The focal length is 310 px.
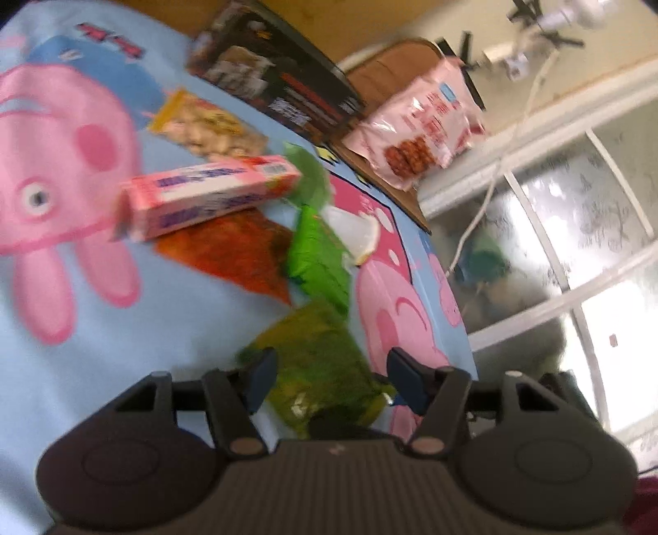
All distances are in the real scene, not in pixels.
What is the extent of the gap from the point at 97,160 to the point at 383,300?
0.881 feet

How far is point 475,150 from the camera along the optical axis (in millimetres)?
646

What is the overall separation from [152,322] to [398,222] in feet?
1.354

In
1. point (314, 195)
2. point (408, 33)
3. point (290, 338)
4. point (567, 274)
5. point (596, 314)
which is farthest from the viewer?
point (567, 274)

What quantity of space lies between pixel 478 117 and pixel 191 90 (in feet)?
1.600

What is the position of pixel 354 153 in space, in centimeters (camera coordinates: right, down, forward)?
(2.8, -20.5, 45.6)

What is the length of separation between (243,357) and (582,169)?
0.809 meters

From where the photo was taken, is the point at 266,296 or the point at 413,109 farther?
the point at 413,109

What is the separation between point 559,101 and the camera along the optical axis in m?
0.504

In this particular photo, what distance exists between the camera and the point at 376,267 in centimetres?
32.2

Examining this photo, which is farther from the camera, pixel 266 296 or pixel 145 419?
pixel 266 296

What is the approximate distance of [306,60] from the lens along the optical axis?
0.798 ft

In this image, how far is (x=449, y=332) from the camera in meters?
0.448

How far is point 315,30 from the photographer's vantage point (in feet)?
1.043

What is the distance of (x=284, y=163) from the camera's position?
19.1 cm

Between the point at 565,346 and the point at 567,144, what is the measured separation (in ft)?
1.608

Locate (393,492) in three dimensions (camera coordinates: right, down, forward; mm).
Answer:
(10, 38, 46)

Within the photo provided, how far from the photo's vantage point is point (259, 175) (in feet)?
0.544

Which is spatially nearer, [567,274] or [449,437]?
[449,437]

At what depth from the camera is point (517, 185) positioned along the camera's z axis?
0.630 m

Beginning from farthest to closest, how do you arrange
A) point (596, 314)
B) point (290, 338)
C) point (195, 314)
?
point (596, 314), point (290, 338), point (195, 314)

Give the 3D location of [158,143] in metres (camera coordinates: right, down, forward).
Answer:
(-0.111, -0.086, 0.152)

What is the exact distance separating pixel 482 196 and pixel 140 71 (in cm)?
74.1
